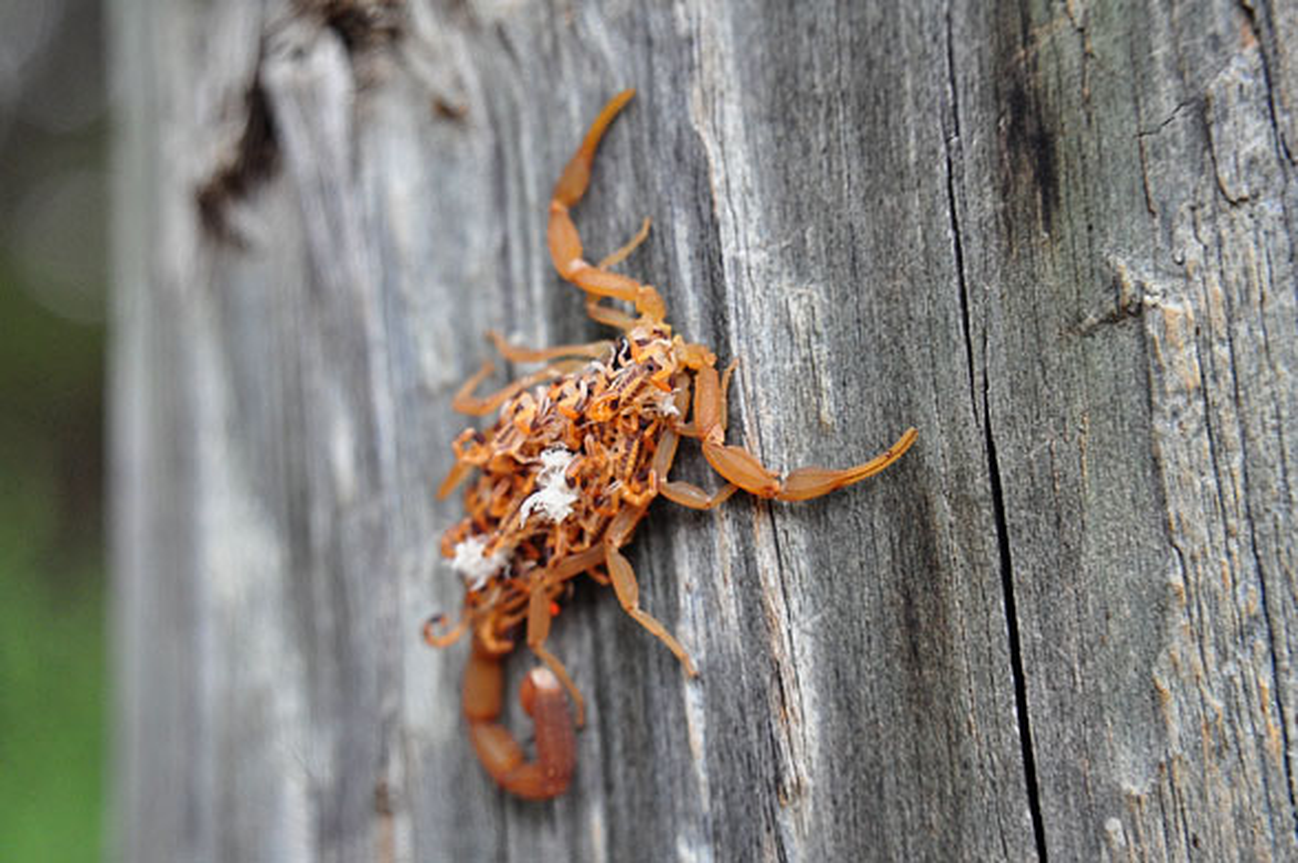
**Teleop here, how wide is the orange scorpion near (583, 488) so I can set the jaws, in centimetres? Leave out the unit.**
3.0

